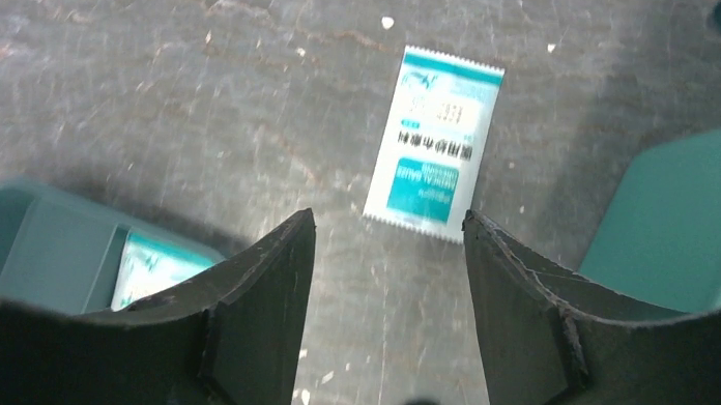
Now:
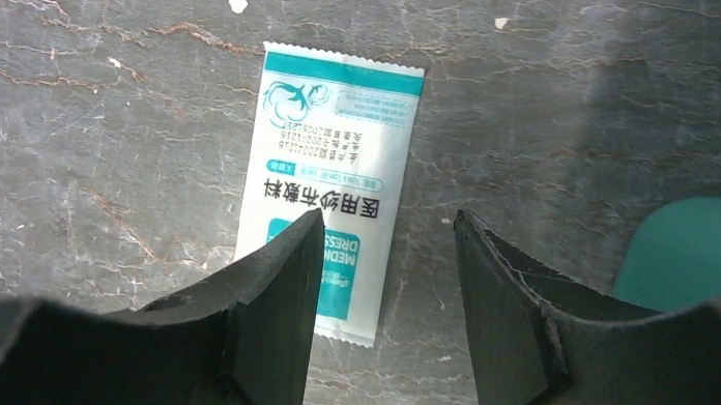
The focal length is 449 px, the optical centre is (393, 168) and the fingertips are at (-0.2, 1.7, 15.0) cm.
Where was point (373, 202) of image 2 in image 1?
[468, 149]
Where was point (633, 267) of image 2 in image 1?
[623, 196]
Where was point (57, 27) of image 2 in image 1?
[264, 27]
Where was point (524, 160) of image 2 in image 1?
[562, 130]
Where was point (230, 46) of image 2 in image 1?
[380, 47]
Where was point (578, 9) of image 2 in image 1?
[597, 44]
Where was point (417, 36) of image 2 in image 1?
[500, 52]
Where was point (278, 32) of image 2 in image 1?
[412, 42]
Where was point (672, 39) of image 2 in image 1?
[651, 65]
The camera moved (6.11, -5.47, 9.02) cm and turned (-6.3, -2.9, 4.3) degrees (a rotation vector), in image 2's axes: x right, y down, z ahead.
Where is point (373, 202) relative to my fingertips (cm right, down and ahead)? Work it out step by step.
Match in image 1: (468, 149)
Lens distortion: small
With the camera's turn undone = (468, 149) rotated by (6.3, 2.9, -4.3) degrees = (489, 92)
Parallax in x = 489 - 373 = 116 px
Pixels from centre = 489 - 393 = 96 px
Depth = (focal length * move right - pixels from centre * move ahead) / parallax = (449 * 6.11 - 96 * 9.02) / 116 = (2743.39 - 865.92) / 116 = 1877.47 / 116 = 16.2 cm
Right of the camera = (x - centre x) * depth / focal length = (373 - 393) * 16.2 / 449 = -0.7 cm
Down from the camera = (y - centre y) * depth / focal length = (202 - 168) * 16.2 / 449 = 1.2 cm
From the fingertips = (right, down, depth) - fingertips = (-0.7, 1.2, 16.2) - (-0.2, 1.7, 15.0) = (-0.5, -0.5, 1.2) cm
Is that point where the fingertips would close? maybe
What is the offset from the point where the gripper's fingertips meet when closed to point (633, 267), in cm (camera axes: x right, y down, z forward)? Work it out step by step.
Match in image 1: (623, 196)
Lens distortion: small
With the camera's turn undone = (623, 196) rotated by (6.3, 2.9, -4.3) degrees = (652, 128)
Parallax in y = 128 - 267 = -139 px
Pixels from centre = 128 - 168 = -40 px
Depth = (focal length * move down - pixels from centre * move ahead) / parallax = (449 * (-5.47) - (-40) * 9.02) / (-139) = (-2456.03 - (-360.8)) / (-139) = -2095.23 / (-139) = 15.1 cm
Right of the camera = (x - centre x) * depth / focal length = (633 - 393) * 15.1 / 449 = 8.1 cm
Down from the camera = (y - centre y) * depth / focal length = (267 - 168) * 15.1 / 449 = 3.3 cm
From the fingertips = (right, down, depth) - fingertips = (8.1, 3.3, 15.1) - (-0.2, 1.7, 15.0) = (8.3, 1.6, 0.1) cm
Is that point where the fingertips would close? no
